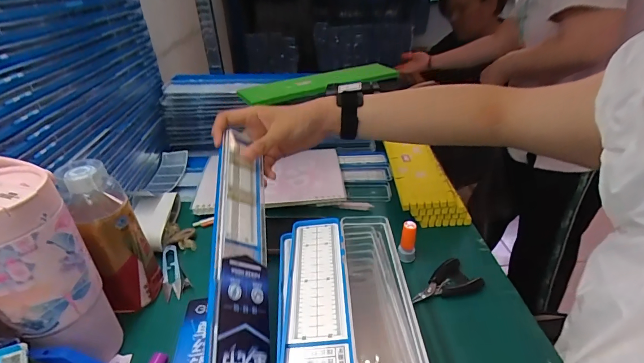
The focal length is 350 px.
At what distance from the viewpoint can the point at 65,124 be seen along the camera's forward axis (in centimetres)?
43.1

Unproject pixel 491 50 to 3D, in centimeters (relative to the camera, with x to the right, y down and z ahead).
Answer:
(47.1, -36.3, 96.0)

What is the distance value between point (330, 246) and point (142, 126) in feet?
1.481

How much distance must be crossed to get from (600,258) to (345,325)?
7.93 inches

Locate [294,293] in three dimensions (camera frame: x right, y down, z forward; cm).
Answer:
(-2.5, 10.3, 31.9)

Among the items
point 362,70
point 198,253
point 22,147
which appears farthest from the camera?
point 362,70

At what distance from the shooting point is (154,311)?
423 millimetres

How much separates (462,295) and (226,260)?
293mm

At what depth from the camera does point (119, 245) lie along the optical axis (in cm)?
38.2

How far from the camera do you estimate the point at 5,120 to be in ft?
1.148

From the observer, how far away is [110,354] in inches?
14.51

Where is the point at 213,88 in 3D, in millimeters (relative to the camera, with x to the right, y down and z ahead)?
(-214, -183, 681)

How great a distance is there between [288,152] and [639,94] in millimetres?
357

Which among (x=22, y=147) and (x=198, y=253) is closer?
(x=22, y=147)

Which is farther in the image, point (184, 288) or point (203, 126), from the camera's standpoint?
point (203, 126)

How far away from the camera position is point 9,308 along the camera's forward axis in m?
0.287

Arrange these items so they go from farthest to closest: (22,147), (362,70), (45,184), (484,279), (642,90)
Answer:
(362,70)
(484,279)
(22,147)
(45,184)
(642,90)

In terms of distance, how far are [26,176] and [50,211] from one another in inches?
1.52

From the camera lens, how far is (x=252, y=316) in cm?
31.3

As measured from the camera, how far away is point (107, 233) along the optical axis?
36.9 centimetres

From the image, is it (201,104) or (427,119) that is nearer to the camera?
(427,119)

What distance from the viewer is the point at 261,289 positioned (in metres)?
0.336

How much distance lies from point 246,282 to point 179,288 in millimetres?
171
